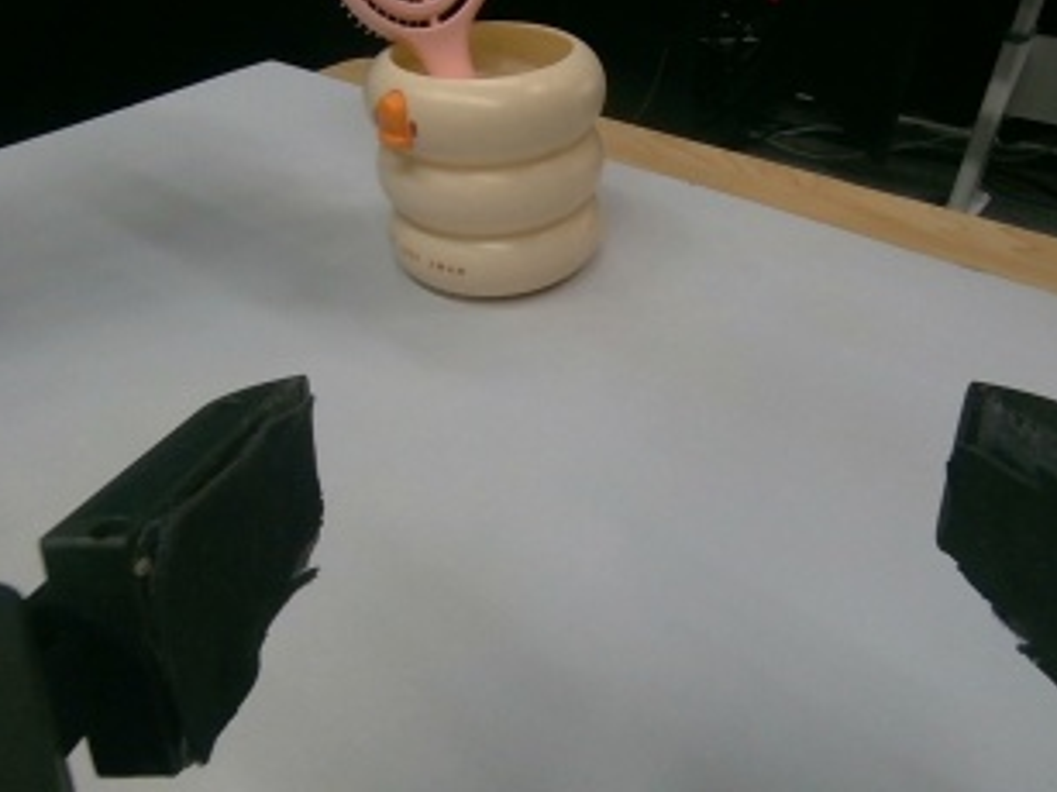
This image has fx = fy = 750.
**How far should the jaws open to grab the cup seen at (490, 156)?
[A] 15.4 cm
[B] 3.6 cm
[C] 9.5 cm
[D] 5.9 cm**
C

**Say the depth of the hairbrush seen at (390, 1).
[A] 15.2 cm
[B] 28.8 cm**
B

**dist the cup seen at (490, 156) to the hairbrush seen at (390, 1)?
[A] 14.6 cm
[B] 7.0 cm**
B

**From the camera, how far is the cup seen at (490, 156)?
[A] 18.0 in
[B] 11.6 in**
B

